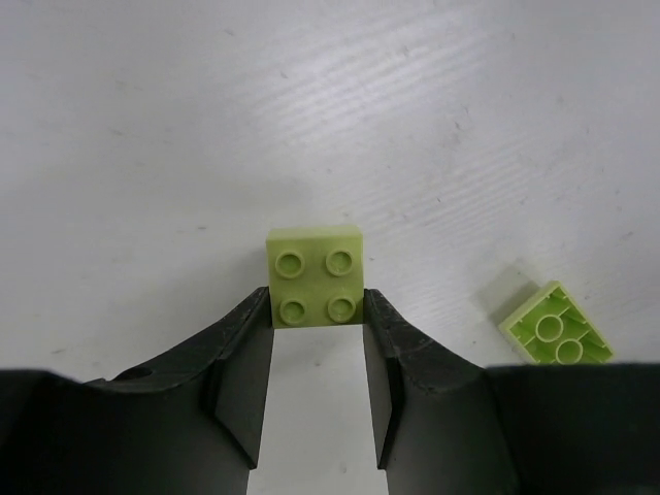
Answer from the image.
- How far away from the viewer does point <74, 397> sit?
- Estimated at 4.1 cm.
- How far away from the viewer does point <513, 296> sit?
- Estimated at 19.9 cm.
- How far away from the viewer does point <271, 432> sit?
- Estimated at 20.1 cm.
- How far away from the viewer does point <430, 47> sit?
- Estimated at 17.6 cm.
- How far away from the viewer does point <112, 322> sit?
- Estimated at 18.6 cm.
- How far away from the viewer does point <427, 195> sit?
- Estimated at 18.7 cm.
